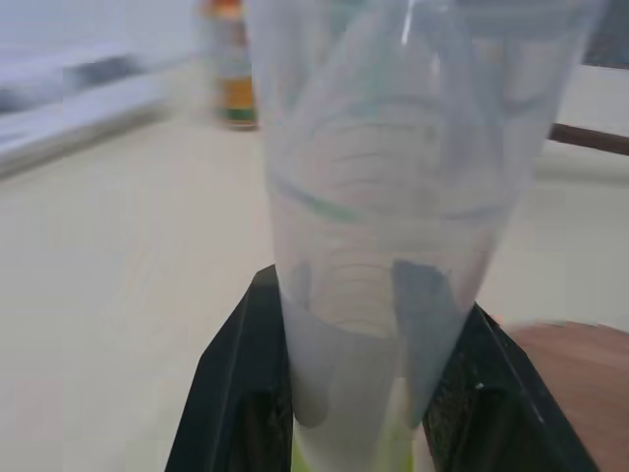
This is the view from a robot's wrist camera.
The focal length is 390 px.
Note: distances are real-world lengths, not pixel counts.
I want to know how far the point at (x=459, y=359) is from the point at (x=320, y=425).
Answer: ~27 mm
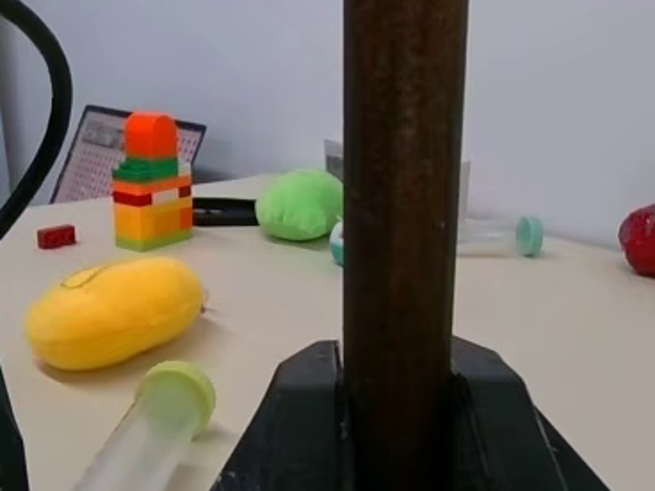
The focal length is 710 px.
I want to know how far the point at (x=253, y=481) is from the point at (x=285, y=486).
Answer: ~4 mm
